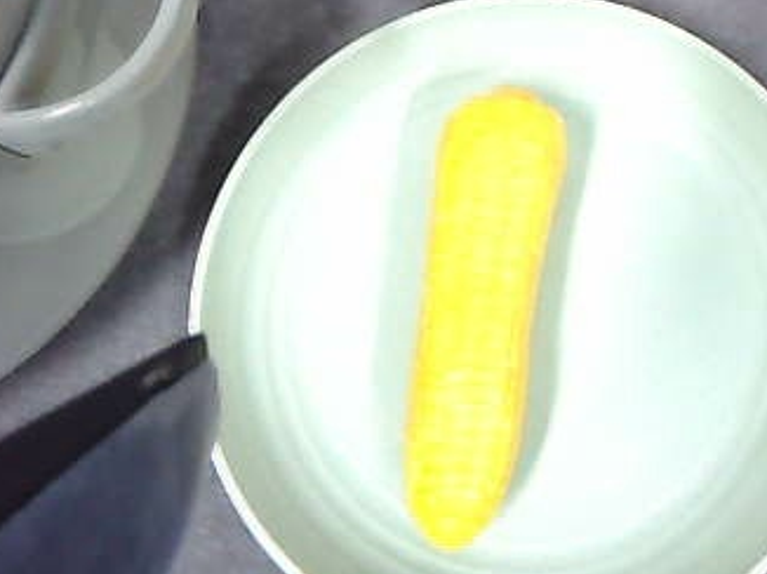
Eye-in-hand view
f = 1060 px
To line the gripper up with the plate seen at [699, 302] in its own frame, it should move 5 cm to the right and 9 cm down.
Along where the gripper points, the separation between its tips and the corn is 15 cm.
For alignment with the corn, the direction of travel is left.
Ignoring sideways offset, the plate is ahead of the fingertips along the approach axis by 18 cm.
